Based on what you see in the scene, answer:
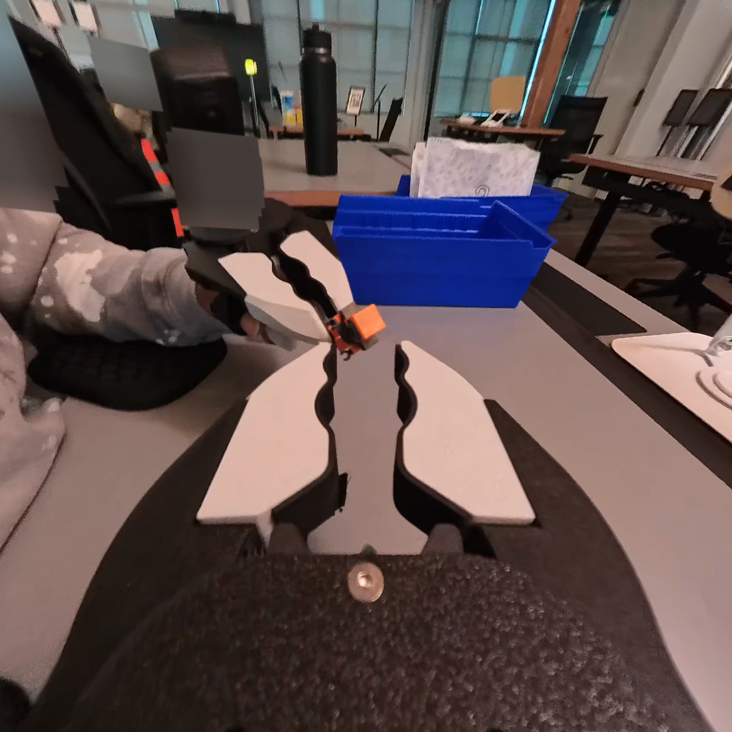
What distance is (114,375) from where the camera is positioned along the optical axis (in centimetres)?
28.6

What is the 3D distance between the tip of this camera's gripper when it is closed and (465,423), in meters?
0.069

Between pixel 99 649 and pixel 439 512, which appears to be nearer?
pixel 99 649

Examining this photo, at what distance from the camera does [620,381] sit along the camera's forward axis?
34.5 centimetres

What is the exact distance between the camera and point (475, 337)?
397 mm

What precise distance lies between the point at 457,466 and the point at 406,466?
1.2 cm

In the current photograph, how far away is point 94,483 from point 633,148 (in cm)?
577.0

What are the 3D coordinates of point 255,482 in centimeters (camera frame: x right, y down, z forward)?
(-2.5, 2.6, 6.9)

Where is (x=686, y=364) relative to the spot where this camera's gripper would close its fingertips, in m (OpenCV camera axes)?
(0.383, 0.007, 0.224)

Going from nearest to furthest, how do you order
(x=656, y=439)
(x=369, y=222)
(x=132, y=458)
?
(x=132, y=458) < (x=656, y=439) < (x=369, y=222)

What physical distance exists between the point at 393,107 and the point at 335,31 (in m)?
3.675

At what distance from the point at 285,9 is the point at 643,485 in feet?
23.825

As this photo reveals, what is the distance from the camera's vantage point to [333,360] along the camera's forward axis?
117mm

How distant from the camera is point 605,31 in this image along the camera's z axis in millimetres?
4146

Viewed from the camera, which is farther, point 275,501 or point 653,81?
point 653,81

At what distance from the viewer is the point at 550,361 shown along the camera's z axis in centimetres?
36.6

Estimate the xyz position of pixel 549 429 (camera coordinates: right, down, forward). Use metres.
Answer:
(0.171, 0.060, 0.287)

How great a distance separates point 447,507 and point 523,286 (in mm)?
441

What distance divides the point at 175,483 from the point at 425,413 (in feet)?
0.212

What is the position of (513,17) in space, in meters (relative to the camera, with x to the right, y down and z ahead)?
(2.295, -5.417, 4.771)

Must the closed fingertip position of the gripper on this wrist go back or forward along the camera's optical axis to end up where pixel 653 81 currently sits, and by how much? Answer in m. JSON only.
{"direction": "forward", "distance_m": 3.362}

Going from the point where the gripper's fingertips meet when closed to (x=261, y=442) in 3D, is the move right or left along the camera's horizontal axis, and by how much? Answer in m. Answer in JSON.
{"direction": "left", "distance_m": 0.027}

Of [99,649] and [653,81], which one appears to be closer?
[99,649]

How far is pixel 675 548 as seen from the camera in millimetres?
213

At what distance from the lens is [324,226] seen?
0.221m

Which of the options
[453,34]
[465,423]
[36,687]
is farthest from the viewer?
[453,34]

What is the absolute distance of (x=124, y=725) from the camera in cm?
3.7
